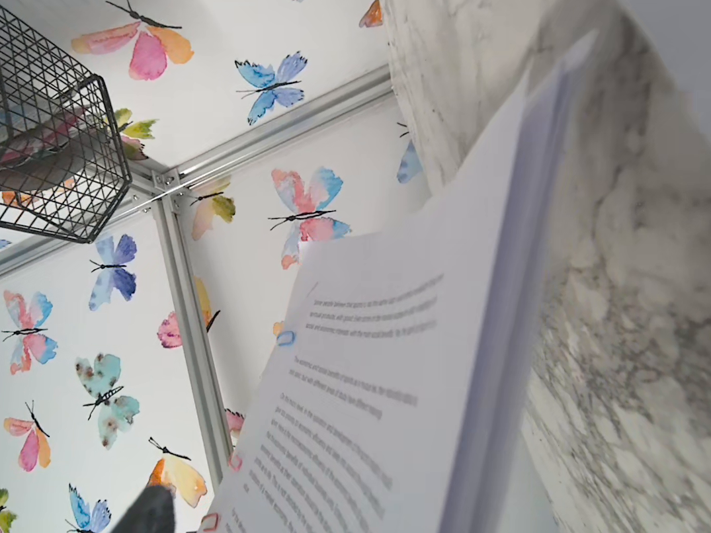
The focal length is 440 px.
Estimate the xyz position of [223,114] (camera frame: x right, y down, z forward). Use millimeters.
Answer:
(-185, -196, 585)

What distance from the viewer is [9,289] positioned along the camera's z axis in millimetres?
725

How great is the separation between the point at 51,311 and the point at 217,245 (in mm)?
343

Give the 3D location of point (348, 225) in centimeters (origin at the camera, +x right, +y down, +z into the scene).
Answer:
(-1.5, -5.6, 65.3)

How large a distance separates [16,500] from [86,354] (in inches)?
11.11

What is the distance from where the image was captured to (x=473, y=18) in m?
0.183

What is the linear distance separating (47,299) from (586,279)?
83.8cm

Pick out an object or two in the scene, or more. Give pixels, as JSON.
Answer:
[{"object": "lifted document", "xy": [356, 449]}, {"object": "blue clip", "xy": [287, 336]}]

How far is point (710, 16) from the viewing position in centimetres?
7.9

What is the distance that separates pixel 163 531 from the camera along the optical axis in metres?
0.085

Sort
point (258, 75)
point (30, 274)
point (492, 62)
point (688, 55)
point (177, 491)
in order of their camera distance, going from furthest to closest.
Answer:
point (30, 274), point (177, 491), point (258, 75), point (492, 62), point (688, 55)

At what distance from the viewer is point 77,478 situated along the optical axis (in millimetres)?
695

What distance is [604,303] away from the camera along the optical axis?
0.160 metres

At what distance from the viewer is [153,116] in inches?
20.69

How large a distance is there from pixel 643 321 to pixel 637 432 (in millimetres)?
54

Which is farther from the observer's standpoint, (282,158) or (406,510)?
(282,158)

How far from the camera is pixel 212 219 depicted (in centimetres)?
68.2

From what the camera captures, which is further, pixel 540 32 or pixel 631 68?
pixel 540 32
